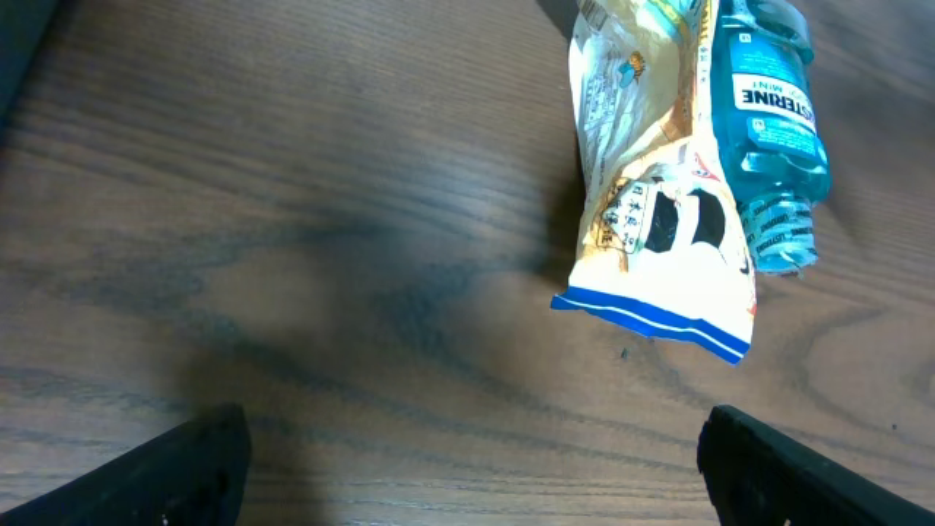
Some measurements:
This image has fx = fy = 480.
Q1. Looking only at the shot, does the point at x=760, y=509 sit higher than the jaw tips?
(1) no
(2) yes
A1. 1

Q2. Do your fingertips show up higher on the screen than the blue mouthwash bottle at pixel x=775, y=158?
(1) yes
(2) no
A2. 2

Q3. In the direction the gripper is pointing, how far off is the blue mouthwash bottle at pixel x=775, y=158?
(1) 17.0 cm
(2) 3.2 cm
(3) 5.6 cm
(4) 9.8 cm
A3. 1

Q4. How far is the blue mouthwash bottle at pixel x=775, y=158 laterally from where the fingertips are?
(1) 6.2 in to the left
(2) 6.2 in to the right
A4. 2

